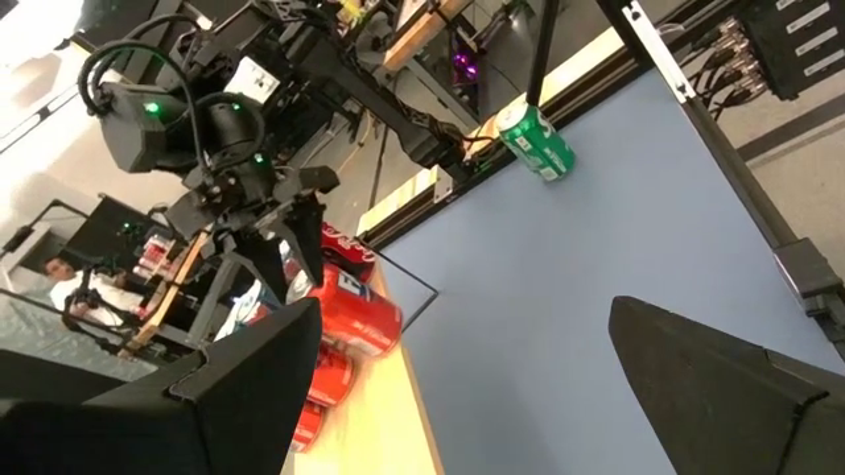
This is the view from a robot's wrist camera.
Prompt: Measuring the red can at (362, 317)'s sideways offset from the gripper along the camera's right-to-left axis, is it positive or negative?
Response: Positive

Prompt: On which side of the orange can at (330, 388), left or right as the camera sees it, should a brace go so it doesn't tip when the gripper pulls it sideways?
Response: Right

